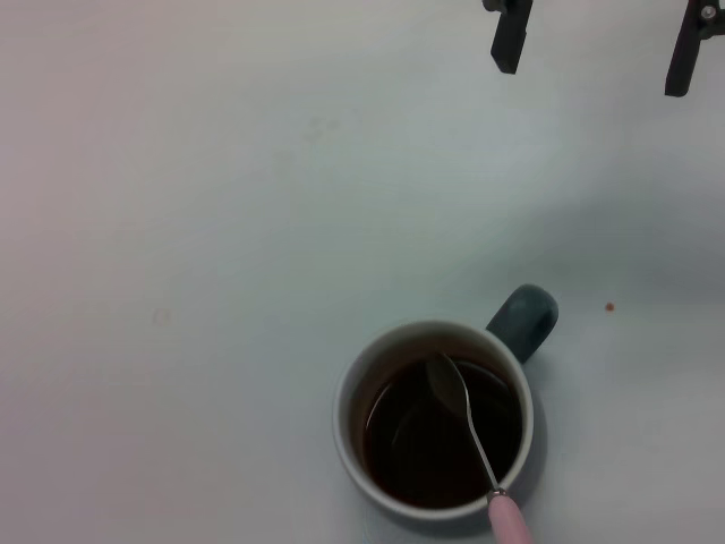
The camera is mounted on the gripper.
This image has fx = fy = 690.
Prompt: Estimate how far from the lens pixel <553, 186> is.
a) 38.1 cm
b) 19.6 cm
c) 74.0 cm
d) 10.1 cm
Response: a

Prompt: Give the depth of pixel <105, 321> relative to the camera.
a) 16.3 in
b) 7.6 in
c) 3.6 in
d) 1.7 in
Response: a

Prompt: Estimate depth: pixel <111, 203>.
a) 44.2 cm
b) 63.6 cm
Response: a

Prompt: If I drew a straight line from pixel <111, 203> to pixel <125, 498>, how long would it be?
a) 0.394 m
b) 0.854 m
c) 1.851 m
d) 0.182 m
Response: d

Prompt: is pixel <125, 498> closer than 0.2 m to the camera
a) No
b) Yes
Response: a

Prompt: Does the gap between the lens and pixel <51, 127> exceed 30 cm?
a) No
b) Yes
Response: b

